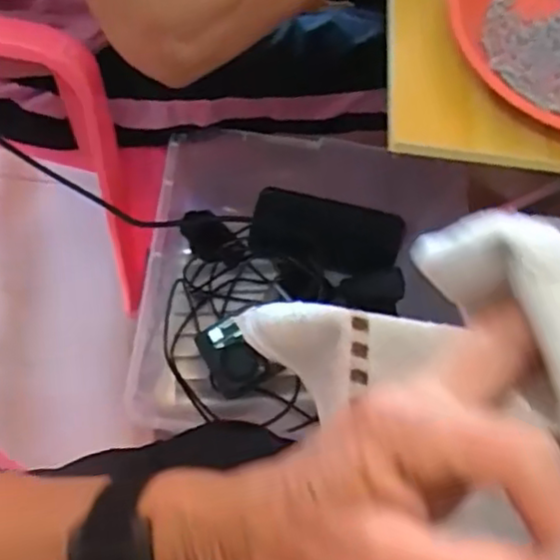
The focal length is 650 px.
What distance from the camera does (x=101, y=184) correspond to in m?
0.71

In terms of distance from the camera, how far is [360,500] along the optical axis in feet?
0.68

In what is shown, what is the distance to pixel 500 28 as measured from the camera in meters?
0.50

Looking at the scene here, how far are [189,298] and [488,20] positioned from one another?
40.1cm

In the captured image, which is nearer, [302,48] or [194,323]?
[302,48]

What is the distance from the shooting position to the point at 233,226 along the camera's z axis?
0.71m

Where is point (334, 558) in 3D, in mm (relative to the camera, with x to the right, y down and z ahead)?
(16, 82, 201)

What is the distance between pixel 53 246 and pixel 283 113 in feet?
1.55

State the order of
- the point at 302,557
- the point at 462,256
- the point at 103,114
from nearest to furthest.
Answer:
the point at 302,557 → the point at 462,256 → the point at 103,114

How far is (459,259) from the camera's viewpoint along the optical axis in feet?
0.85

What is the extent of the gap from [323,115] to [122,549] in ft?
1.64

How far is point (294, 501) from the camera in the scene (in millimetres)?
215

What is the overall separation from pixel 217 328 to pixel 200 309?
0.07 metres

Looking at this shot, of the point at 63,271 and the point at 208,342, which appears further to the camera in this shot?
the point at 63,271

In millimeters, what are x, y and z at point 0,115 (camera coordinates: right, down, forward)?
(-265, -156, 591)

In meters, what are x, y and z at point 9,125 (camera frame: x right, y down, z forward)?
(-0.262, -0.150, 0.604)

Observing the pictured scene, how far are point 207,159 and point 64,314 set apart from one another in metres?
0.41

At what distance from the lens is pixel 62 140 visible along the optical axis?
2.027 ft

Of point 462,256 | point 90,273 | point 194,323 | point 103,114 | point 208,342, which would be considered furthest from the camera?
point 90,273

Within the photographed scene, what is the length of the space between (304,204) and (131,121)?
0.21m

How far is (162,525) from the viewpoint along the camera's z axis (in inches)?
9.45

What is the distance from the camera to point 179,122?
618 millimetres

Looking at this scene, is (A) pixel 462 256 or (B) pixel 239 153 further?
(B) pixel 239 153
